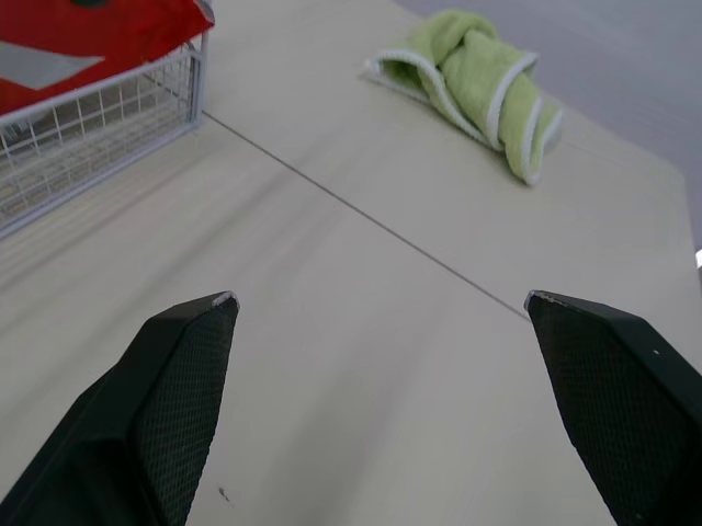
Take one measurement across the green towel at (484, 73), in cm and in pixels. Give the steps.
Actual span ≈ 9.4 cm
Opposite edges: (452, 122), (505, 43)
Apparent span = sqrt((505 - 452)^2 + (122 - 43)^2) = 95 px
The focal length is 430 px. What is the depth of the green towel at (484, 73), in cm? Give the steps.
Distance from the camera = focal length * actual span / apparent span = 430 * 9.4 / 95 = 42.5 cm
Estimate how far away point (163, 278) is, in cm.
23.2
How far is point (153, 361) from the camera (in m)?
0.07
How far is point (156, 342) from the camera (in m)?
0.07
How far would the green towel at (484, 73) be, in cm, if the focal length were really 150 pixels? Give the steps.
Distance from the camera = focal length * actual span / apparent span = 150 * 9.4 / 95 = 14.8 cm
